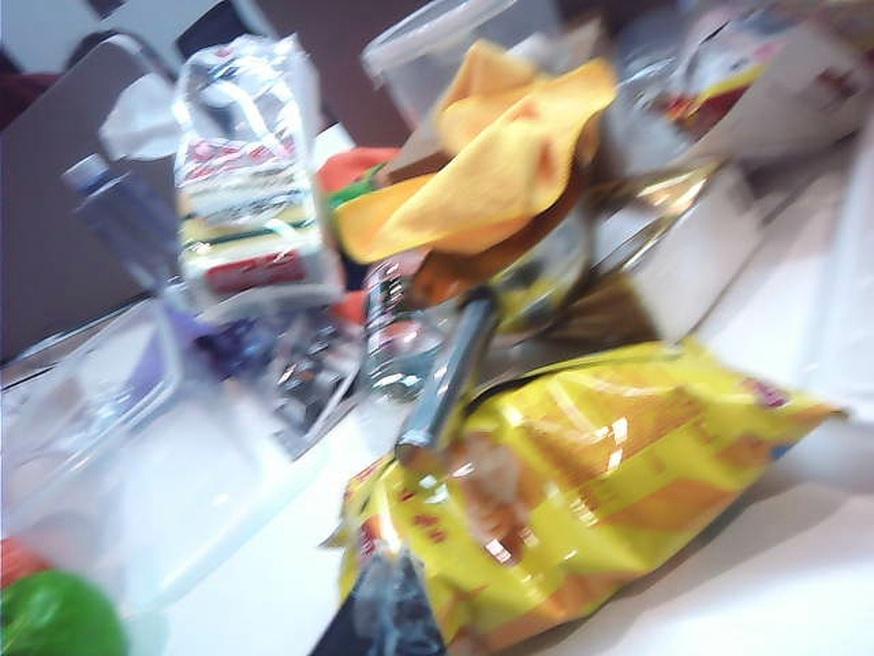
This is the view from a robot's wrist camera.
> How far forward is the yellow snack bag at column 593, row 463, measured from the fingertips along where the gripper points?
about 0.102 m
> What is the distance between the camera and the yellow cloth at column 511, row 123?
about 0.378 m
> How far should you strafe to line up with the yellow snack bag?
right by 0.059 m
> Figure out whether the yellow cloth at column 511, row 123 lies left or right of the hand.
right
